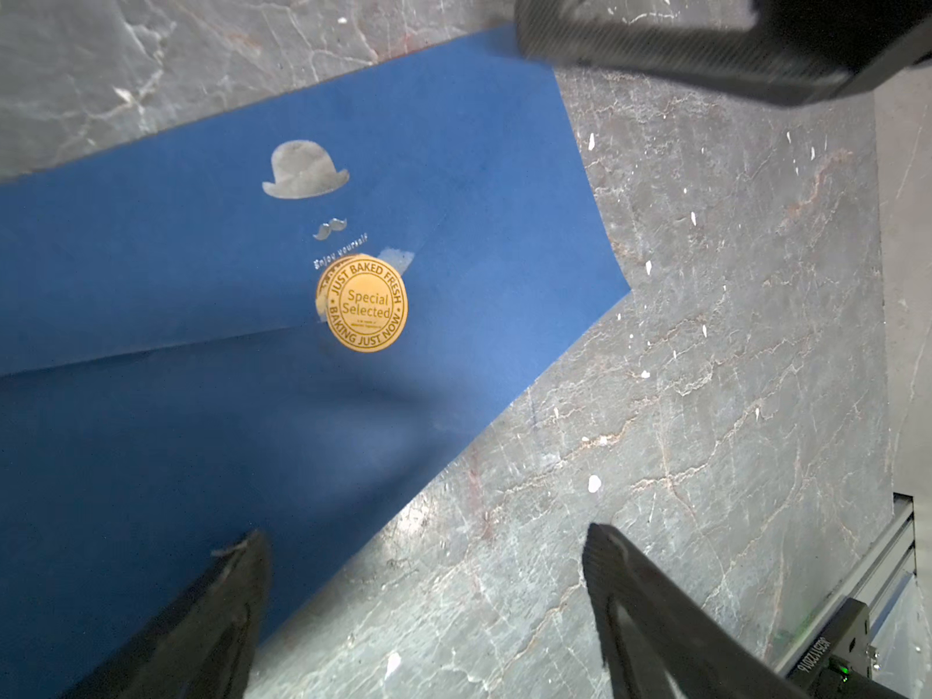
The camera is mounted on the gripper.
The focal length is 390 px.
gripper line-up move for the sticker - 2 centimeters to the left, 4 centimeters up
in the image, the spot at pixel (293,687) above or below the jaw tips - Below
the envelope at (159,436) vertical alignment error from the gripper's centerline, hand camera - 3 centimeters up
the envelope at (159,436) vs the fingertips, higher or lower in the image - Higher
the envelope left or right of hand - Left
